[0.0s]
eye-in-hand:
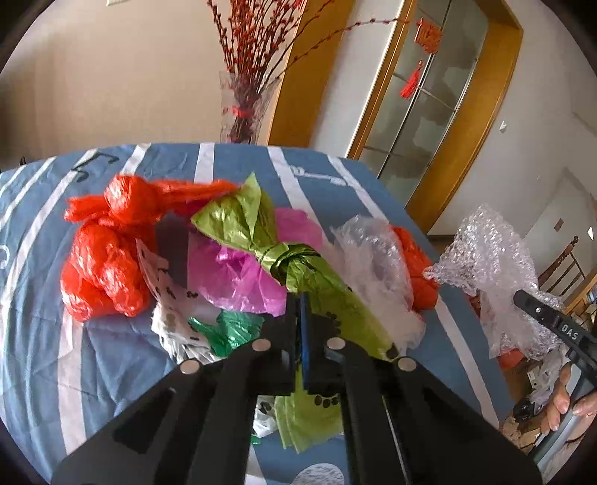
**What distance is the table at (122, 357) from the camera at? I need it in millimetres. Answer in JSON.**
{"result_mm": 120}

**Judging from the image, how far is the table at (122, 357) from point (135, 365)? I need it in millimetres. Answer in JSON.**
{"result_mm": 13}

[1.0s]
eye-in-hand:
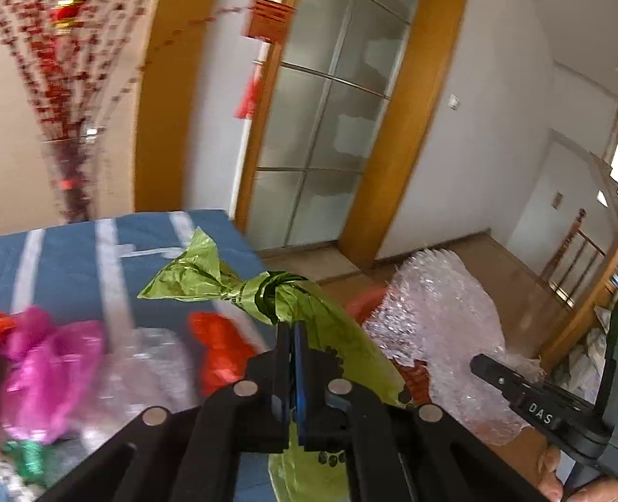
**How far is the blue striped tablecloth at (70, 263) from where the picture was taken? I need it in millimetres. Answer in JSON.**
{"result_mm": 299}

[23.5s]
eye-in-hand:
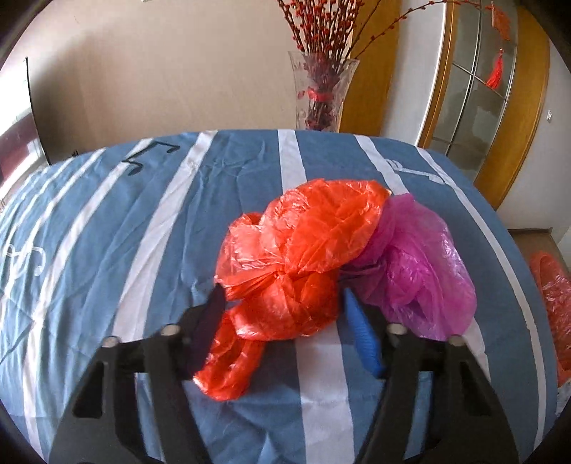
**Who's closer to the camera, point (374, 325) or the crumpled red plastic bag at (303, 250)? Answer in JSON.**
{"result": "point (374, 325)"}

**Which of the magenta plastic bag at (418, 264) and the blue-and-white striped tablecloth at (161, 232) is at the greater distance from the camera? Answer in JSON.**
{"result": "blue-and-white striped tablecloth"}

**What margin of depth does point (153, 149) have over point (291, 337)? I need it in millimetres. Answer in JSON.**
{"result_mm": 190}

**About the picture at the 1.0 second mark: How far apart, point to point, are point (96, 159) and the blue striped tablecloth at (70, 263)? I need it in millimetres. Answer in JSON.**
{"result_mm": 219}

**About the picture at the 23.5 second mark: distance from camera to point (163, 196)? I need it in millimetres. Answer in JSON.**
{"result_mm": 213}

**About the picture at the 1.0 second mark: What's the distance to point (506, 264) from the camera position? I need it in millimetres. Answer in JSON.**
{"result_mm": 2985}

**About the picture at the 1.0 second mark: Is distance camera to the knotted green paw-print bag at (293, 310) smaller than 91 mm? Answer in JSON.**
{"result": false}

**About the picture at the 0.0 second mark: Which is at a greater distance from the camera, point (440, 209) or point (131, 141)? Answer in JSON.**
{"result": "point (440, 209)"}

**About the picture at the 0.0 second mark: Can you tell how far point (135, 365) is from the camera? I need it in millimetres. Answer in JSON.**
{"result_mm": 121}

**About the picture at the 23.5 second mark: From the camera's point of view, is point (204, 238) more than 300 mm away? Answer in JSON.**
{"result": false}

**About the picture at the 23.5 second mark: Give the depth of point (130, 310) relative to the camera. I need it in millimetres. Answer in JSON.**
{"result_mm": 125}

